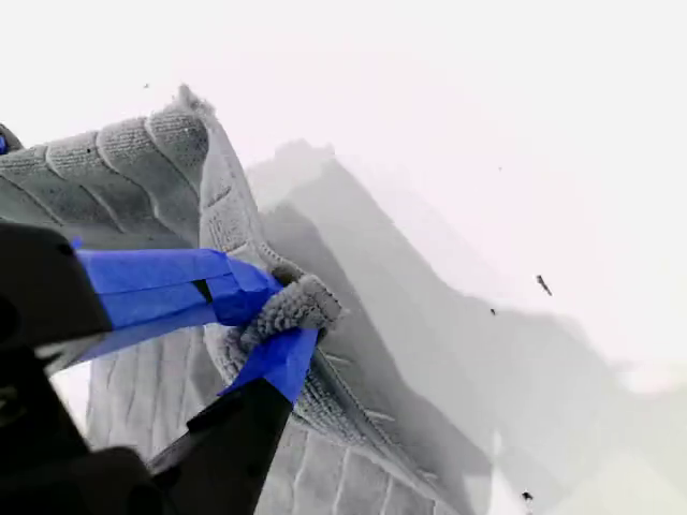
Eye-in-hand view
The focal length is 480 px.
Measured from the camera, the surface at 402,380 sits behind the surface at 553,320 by 3.9 cm.
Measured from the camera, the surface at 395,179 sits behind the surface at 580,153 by 3.9 cm.
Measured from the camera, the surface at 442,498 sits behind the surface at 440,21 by 2.9 cm.
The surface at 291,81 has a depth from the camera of 22.2 cm.
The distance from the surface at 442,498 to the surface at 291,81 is 19.7 cm.
